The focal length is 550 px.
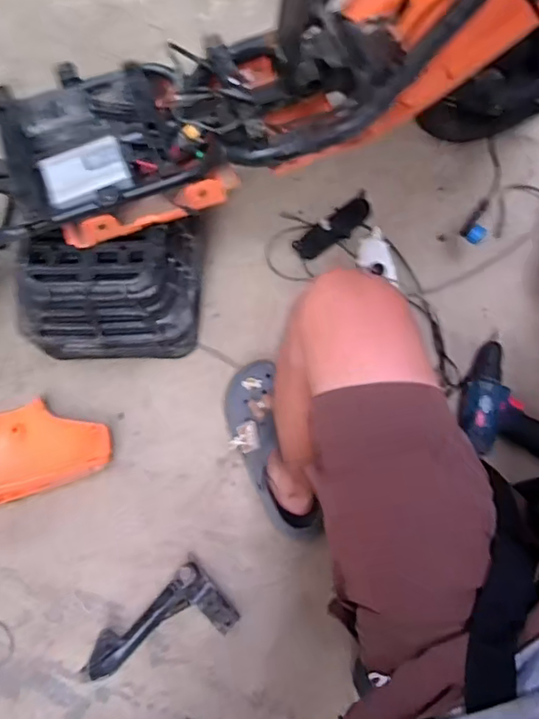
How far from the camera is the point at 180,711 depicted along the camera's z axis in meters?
0.785

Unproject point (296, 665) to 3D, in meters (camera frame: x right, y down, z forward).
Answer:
(0.037, 0.427, 0.796)

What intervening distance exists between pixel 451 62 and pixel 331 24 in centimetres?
17.5

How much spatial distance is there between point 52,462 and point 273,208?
56.5 cm

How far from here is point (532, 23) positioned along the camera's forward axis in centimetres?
60.2

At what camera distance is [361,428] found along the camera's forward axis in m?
0.477

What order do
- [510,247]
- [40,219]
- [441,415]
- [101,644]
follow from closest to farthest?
[441,415] → [40,219] → [101,644] → [510,247]

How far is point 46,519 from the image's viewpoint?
2.828ft

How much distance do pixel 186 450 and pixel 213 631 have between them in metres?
0.262

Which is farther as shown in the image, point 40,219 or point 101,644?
point 101,644

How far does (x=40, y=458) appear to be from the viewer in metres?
0.838

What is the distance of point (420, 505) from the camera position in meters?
0.459

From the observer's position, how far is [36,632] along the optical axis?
31.76 inches

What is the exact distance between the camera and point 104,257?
73.3 centimetres

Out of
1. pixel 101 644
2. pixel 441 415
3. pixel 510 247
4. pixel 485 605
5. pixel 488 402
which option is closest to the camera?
pixel 485 605

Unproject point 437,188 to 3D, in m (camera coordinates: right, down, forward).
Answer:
(0.308, -0.318, 0.998)

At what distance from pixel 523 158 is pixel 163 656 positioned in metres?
1.044

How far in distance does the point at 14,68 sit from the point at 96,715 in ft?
4.017

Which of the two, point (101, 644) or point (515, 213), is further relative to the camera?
point (515, 213)

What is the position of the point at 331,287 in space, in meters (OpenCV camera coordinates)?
(0.055, -0.065, 0.484)

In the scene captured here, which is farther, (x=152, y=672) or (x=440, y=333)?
(x=440, y=333)

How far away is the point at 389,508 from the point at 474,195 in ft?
2.331

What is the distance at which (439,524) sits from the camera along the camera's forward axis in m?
0.452
